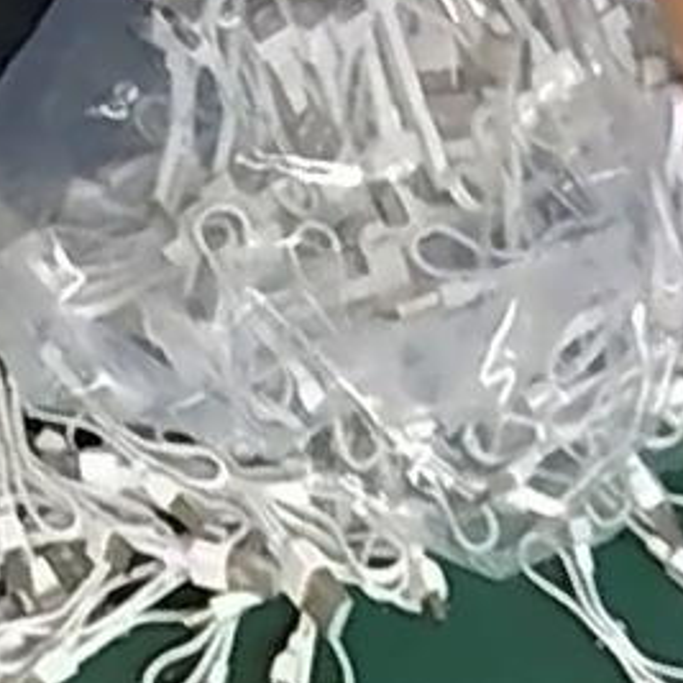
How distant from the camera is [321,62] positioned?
0.362m

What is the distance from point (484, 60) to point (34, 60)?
0.111 meters

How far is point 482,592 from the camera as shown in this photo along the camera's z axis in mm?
387

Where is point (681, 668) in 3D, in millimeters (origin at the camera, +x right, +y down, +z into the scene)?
(85, 82, 375)

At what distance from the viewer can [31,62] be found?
1.168ft

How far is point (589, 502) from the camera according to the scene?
38.4 cm

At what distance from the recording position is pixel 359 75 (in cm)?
37.0

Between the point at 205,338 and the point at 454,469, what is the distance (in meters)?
0.072

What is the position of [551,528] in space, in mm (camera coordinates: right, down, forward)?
(54, 48, 385)

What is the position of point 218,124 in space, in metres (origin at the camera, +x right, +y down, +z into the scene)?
(-0.032, -0.057, 0.382)

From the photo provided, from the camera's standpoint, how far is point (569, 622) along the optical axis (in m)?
0.384

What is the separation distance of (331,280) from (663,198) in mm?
86

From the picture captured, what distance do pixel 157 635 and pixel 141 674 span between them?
1.0 cm

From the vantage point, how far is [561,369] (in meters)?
0.383

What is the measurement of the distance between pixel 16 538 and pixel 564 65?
17.8cm

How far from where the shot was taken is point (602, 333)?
14.86 inches

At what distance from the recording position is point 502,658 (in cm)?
38.3
